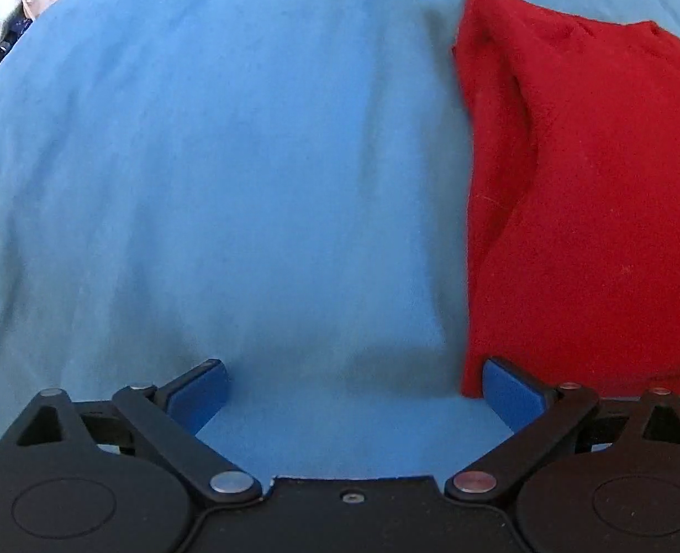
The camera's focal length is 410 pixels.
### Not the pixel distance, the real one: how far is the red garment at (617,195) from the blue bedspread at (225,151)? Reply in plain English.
A string stretched from the red garment at (617,195) to the blue bedspread at (225,151) would measure 17.5 cm.

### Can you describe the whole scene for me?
A black two-fingered gripper with blue pads reaches in from the bottom of the view over a wide, lightly wrinkled blue fabric. A piece of red cloth lies on the right side, partly behind the right finger. A small bit of something pale and something dark shows in the top left corner.

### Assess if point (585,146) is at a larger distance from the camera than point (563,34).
no

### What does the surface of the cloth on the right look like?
It looks soft and slightly fuzzy, like fleece, with a few folds near its left edge.

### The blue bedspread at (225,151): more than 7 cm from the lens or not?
yes

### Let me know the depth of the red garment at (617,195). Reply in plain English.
Measured from the camera, the red garment at (617,195) is 14.7 cm away.

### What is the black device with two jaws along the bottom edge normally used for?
Gripping and picking things up

